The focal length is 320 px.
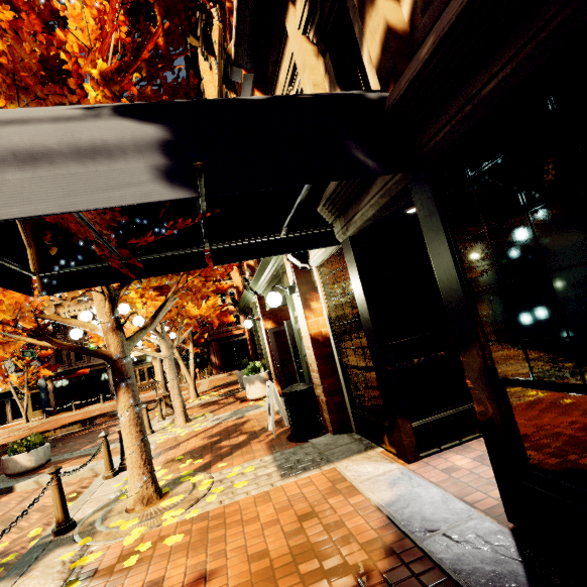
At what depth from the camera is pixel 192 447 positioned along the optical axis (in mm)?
7077

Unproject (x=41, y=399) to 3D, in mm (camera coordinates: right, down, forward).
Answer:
(-22148, 9395, 27578)

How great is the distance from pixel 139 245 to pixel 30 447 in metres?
7.82

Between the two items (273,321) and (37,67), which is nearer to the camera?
(37,67)

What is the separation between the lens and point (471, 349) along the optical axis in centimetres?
269

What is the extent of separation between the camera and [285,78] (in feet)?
17.9

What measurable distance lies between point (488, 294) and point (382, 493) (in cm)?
242

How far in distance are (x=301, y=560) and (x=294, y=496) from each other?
1138mm

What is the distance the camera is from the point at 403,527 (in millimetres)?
2846

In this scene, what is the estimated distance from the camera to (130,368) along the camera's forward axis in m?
4.80

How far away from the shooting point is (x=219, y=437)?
7.41 m

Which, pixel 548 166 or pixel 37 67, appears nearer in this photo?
pixel 548 166

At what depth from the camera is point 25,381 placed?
988 inches

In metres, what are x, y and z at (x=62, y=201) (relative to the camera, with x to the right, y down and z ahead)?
(-1.50, -0.59, 2.05)

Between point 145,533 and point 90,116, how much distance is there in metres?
4.38

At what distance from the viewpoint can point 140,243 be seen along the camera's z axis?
383 cm

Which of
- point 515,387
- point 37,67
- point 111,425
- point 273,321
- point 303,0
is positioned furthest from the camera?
point 111,425

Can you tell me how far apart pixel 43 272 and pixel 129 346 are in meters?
1.66

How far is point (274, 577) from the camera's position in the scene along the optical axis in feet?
8.63

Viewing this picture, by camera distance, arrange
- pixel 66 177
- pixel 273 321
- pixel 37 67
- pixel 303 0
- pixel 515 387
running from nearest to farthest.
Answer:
1. pixel 66 177
2. pixel 515 387
3. pixel 37 67
4. pixel 303 0
5. pixel 273 321

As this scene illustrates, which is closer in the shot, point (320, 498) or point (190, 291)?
point (320, 498)

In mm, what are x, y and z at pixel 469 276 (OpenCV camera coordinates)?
(1414, -129, 2645)

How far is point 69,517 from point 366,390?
4.54 metres
